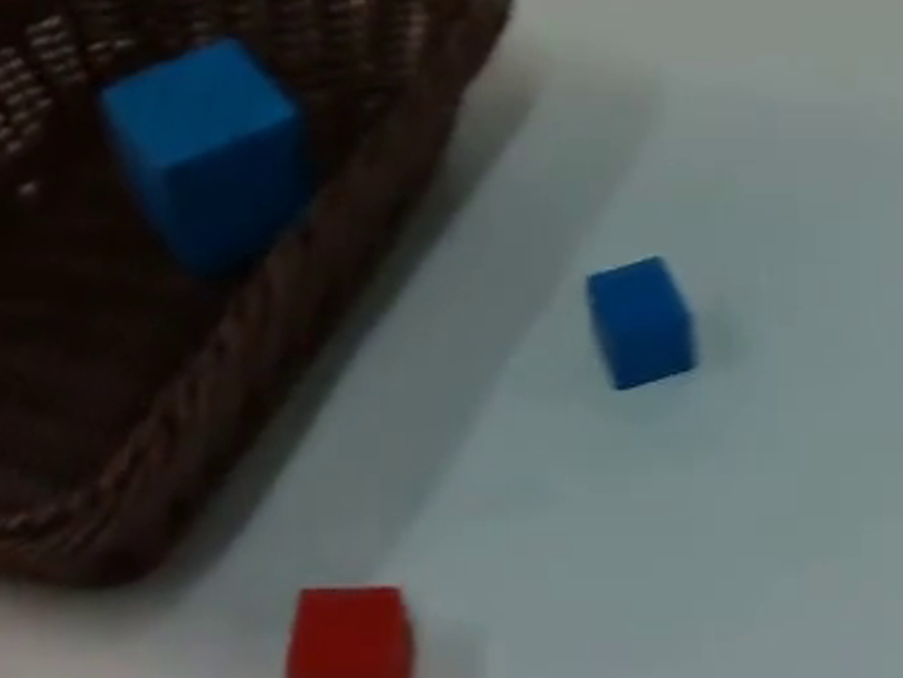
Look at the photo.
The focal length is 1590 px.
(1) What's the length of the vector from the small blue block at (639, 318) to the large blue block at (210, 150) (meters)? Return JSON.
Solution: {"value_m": 0.153}
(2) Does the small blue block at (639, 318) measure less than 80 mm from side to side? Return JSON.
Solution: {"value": true}
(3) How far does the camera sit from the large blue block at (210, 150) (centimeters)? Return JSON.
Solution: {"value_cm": 53.0}
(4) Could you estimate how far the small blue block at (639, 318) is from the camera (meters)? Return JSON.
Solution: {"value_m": 0.522}
